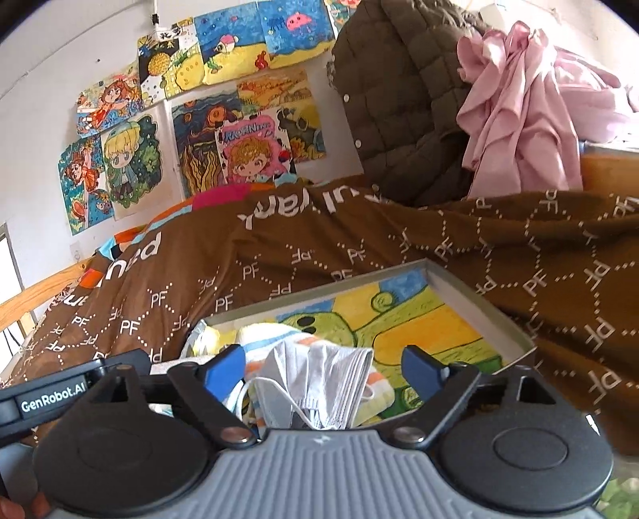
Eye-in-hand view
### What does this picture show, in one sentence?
It shows a gripper in front of a shallow box containing a face mask and striped cloth, with a brown patterned fabric, some clothes and colourful wall drawings behind.

### depth from camera for the quilted jacket located at <399, 100>
In cm, please.
60.7 cm

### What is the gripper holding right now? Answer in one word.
Nothing

### Checking: how far is point <548, 158> from the pink garment located at <519, 112> (cm)?
8.1 cm

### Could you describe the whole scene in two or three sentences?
A black gripper points towards a shallow box with a colourful cartoon-like picture inside, holding a face mask and a striped cloth. Behind it is a brown fabric printed with white lettering, with a dark quilted jacket and a pink garment beyond. Bright, colourful drawings are stuck to the white wall.

